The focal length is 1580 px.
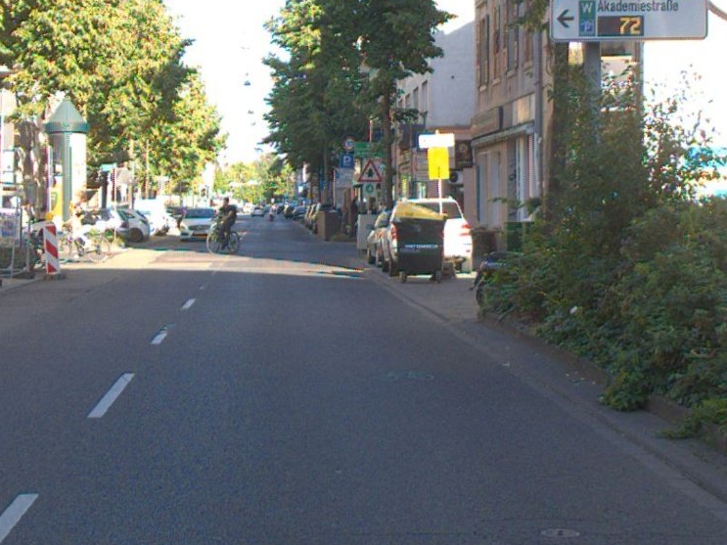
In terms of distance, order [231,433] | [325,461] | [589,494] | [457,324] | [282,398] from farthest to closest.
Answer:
[457,324] > [282,398] > [231,433] > [325,461] > [589,494]

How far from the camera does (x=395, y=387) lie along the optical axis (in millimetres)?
13747

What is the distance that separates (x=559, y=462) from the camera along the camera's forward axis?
9.87 metres

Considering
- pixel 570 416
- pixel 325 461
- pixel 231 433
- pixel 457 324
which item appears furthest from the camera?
pixel 457 324

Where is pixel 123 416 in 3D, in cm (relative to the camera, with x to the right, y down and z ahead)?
(-177, 102, 1171)

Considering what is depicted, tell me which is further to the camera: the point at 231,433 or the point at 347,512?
the point at 231,433

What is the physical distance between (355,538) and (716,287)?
5.31 meters

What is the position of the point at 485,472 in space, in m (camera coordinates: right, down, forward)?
(0.72, 1.12, 9.44)

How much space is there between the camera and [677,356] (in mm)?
11818

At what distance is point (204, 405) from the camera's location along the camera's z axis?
40.6 ft

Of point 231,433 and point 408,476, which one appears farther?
point 231,433

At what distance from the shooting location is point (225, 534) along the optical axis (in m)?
7.47

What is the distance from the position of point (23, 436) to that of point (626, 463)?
4.02 metres

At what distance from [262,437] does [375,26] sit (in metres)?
35.4

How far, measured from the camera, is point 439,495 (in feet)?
28.3

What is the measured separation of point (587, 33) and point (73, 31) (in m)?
20.1

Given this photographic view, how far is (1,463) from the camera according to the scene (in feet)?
31.7

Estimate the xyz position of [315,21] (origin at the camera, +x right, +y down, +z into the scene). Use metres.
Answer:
(-1.35, -6.74, 44.09)

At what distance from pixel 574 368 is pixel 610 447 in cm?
458

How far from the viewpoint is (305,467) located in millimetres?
9479

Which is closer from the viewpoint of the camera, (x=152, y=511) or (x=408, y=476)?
(x=152, y=511)

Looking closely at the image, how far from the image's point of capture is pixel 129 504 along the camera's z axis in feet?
27.3

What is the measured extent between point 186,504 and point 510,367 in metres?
7.78
